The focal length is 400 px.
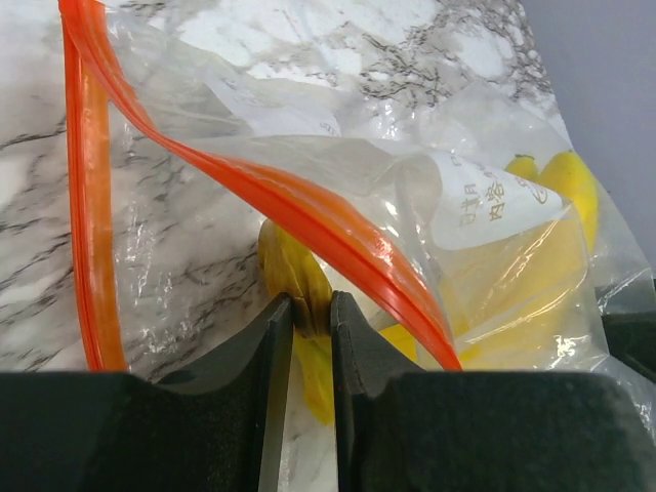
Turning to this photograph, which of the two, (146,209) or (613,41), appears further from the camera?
(613,41)

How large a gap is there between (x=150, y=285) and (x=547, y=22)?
0.531 m

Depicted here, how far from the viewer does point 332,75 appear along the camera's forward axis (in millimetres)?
236

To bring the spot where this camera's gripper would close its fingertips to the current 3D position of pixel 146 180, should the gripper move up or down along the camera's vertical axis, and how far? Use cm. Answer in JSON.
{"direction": "up", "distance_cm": 4.7}

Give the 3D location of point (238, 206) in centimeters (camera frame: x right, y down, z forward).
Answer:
(-4.3, -2.0, 18.3)

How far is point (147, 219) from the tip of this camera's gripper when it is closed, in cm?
7.3

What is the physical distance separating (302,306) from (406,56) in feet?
0.735

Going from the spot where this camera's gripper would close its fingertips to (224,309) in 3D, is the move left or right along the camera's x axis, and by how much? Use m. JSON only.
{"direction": "left", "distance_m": 0.038}

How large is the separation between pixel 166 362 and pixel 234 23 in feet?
0.535

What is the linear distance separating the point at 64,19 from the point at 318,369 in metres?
0.159

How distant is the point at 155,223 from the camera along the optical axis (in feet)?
0.521

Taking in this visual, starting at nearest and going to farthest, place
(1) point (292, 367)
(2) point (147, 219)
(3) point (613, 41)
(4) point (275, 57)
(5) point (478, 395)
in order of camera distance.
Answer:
1. (5) point (478, 395)
2. (2) point (147, 219)
3. (1) point (292, 367)
4. (4) point (275, 57)
5. (3) point (613, 41)

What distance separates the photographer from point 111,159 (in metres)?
0.153

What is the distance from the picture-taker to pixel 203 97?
179 mm

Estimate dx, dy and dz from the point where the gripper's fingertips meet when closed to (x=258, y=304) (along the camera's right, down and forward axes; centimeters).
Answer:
(-2.6, 0.6, 3.3)

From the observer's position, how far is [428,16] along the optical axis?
31.5 cm

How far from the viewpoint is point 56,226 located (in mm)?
138

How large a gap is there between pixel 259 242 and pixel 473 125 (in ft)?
0.782

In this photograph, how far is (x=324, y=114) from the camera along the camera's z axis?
226 millimetres

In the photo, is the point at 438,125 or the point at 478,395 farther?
the point at 438,125

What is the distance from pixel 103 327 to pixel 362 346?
98 mm

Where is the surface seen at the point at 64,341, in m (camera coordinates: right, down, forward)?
(-0.090, 0.030, 0.134)

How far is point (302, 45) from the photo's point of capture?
22.5cm

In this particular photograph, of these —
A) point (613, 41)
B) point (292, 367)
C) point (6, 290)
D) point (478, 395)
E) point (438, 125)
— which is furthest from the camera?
point (613, 41)

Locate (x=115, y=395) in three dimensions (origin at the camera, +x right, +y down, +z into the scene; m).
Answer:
(-0.020, 0.014, 0.038)

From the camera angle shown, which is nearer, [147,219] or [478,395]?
[478,395]

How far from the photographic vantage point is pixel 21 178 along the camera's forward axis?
0.134m
